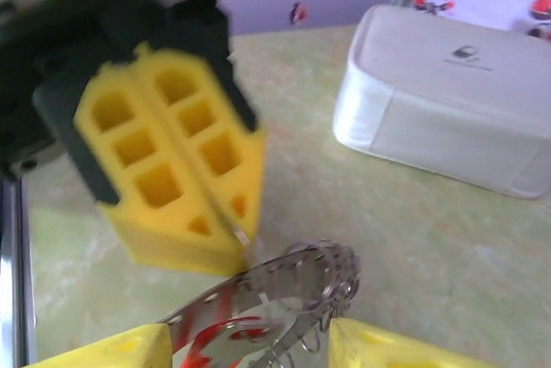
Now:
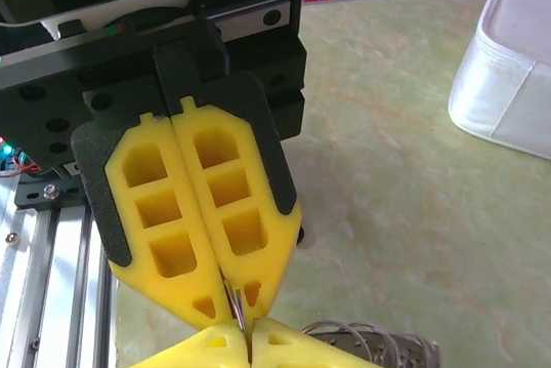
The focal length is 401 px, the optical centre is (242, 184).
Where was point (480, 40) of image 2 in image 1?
[351, 70]
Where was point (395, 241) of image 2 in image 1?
[300, 247]
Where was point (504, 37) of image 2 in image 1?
[369, 68]
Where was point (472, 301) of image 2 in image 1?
[367, 291]
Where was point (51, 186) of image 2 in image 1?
out of view
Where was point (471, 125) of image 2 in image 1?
[352, 142]
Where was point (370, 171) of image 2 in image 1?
[272, 187]
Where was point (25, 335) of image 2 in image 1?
out of view
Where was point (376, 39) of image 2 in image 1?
[267, 69]
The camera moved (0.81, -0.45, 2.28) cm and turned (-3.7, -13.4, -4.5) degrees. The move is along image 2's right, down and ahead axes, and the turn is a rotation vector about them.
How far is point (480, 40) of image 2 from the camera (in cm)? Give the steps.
Match in image 1: (351, 70)
Lens distortion: small
Without the rotation = (351, 70) rotated by (3.7, 13.4, 4.5) degrees = (476, 42)
Parallax in x = 476 - 480 = -4 px, too small to triangulate
Estimated depth: about 36.0 cm
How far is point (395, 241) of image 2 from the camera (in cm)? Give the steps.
Match in image 1: (300, 247)
Lens distortion: small
Without the rotation = (300, 247) rotated by (3.7, 13.4, 4.5) degrees = (395, 232)
Parallax in y = 232 - 241 = -9 px, too small to triangulate
Estimated depth: about 32.5 cm
